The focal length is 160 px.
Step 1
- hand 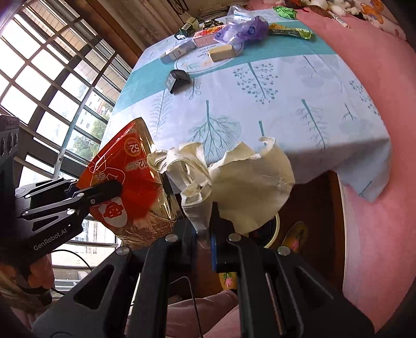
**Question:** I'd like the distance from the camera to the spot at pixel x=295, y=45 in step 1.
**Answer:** 25.6 cm

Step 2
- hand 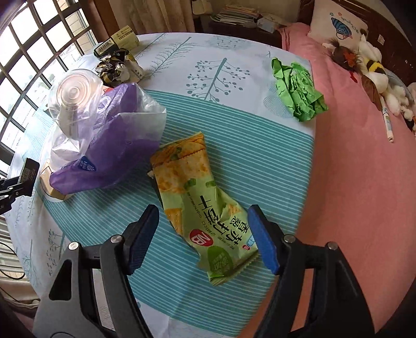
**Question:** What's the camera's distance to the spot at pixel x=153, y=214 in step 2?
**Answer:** 10.1 cm

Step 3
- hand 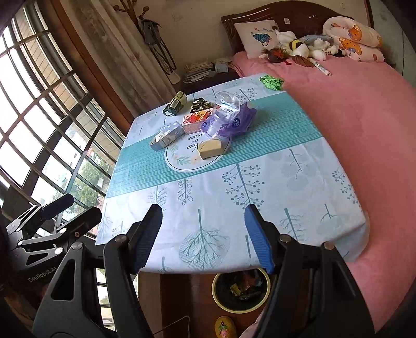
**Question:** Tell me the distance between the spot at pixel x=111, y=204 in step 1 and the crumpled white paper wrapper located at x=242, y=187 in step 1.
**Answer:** 13.1 cm

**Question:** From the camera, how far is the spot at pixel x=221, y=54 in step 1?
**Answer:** 30.6 cm

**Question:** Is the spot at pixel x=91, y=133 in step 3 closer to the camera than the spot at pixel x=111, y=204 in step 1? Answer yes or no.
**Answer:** no

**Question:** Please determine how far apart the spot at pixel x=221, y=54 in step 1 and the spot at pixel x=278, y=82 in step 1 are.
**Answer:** 15.6 cm

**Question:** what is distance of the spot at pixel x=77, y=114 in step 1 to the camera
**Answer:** 53.0 cm

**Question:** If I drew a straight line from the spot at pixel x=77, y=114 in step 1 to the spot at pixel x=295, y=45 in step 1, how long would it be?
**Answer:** 83.5 cm

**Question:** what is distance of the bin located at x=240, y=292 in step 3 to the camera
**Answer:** 60.2 cm

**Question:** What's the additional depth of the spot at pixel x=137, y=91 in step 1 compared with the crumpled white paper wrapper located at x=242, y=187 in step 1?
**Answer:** 31.7 cm

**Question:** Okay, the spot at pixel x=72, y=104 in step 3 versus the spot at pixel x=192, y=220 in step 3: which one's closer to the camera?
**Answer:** the spot at pixel x=192, y=220 in step 3

